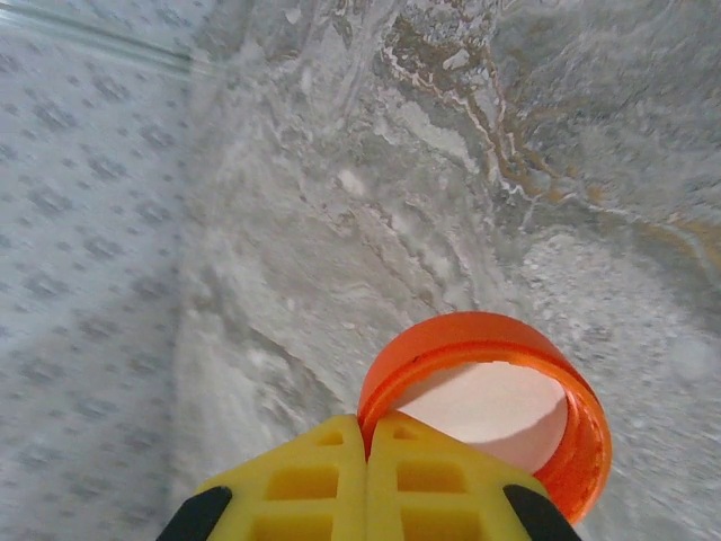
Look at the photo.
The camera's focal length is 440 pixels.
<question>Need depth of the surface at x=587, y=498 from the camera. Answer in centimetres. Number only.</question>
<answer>9</answer>
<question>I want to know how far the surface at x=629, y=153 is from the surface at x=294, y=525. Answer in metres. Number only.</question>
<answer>0.15</answer>
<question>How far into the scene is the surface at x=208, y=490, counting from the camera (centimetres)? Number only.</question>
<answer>6</answer>
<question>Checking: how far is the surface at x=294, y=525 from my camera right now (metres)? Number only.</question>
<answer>0.06</answer>
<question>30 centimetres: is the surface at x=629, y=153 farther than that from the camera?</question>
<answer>No.</answer>
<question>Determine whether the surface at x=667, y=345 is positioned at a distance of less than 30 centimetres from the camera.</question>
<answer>Yes.</answer>
